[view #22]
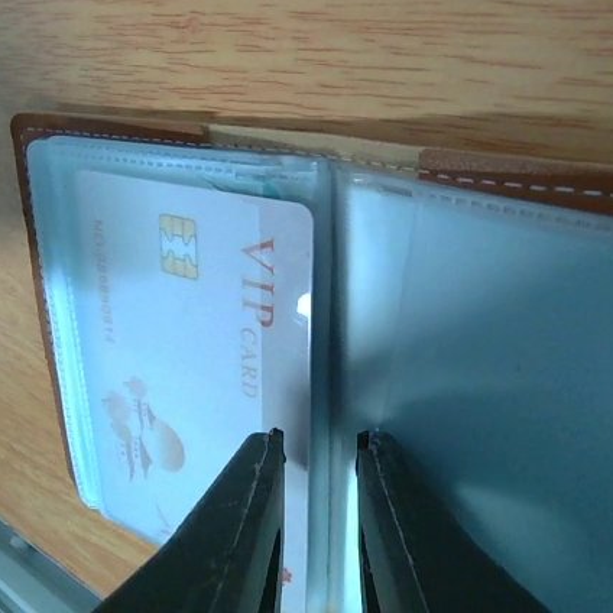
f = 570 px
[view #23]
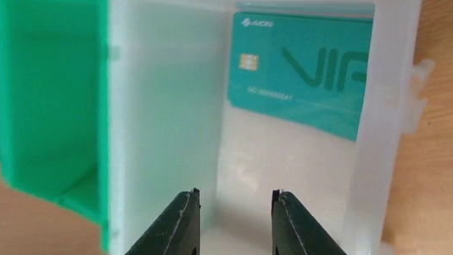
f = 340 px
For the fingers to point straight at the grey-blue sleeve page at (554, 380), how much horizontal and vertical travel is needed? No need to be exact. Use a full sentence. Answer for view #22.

Centering the claw on the grey-blue sleeve page at (554, 380) means moving it 3 centimetres right and 3 centimetres up.

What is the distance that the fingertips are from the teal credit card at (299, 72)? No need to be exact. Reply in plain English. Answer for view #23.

Straight-line range from the fingertips to the teal credit card at (299, 72): 9 centimetres.

